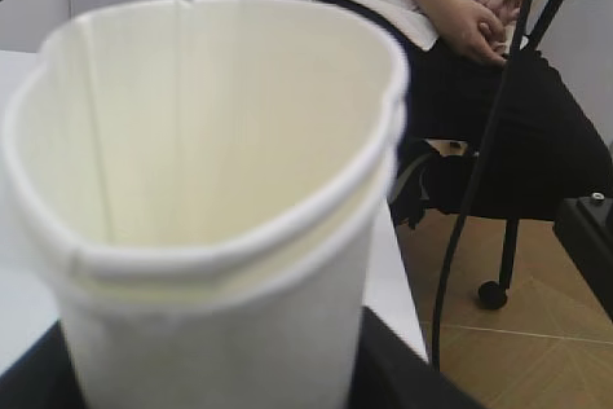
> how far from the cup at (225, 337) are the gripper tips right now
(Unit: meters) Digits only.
0.048
